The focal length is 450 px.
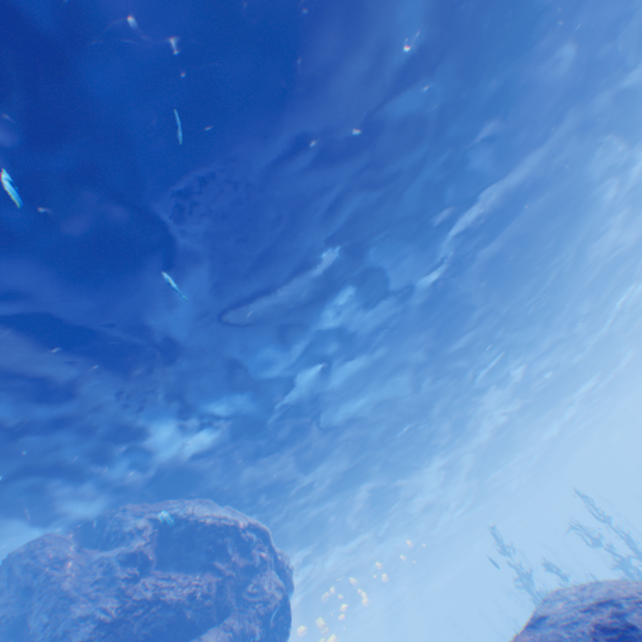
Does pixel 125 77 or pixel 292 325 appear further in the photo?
pixel 292 325

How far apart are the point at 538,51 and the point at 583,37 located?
148cm

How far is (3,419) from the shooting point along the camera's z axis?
833 cm

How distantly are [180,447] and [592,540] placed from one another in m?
21.9

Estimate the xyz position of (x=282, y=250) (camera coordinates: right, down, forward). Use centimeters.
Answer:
(-86, -151, 970)

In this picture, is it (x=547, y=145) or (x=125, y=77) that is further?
(x=547, y=145)

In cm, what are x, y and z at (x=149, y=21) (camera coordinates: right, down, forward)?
(-231, -398, 599)

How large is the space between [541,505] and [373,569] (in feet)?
151

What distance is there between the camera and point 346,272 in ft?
37.1

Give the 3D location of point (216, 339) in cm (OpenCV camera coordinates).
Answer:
(-244, 45, 1021)

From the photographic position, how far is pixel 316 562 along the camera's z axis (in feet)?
82.5

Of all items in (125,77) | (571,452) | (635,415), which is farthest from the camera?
(635,415)

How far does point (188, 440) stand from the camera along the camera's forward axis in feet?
39.1

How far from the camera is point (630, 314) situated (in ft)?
92.4

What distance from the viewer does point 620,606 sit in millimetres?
6070

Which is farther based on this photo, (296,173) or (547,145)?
(547,145)

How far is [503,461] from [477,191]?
94.4ft

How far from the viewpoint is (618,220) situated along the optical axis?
1852 centimetres

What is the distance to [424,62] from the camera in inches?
348

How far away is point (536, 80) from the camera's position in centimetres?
1091

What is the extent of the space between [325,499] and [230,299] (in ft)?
44.4

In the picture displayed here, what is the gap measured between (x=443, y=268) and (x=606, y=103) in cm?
619

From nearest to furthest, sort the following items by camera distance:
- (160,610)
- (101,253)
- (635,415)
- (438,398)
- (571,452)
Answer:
(101,253)
(160,610)
(438,398)
(571,452)
(635,415)
